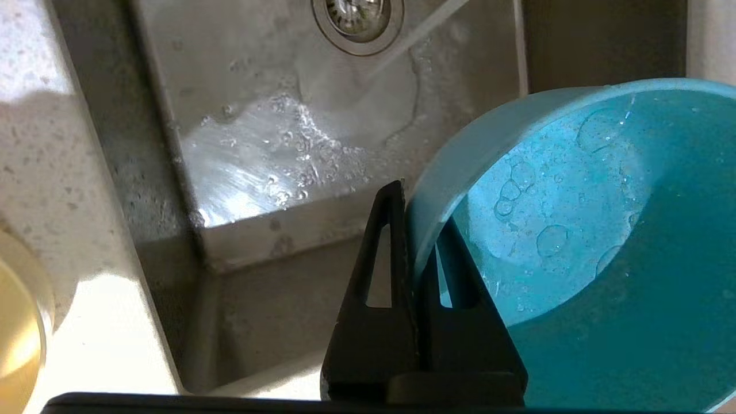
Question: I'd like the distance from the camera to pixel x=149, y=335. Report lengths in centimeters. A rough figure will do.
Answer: 20 centimeters.

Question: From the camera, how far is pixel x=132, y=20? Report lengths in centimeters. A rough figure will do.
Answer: Looks like 35 centimeters.

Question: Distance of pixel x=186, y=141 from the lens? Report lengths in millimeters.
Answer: Depth: 383 millimeters.

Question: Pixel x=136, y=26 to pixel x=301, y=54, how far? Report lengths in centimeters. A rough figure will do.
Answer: Approximately 16 centimeters.

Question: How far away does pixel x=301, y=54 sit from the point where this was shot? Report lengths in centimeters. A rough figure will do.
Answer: I'd estimate 42 centimeters.

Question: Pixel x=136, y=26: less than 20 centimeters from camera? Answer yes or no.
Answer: no

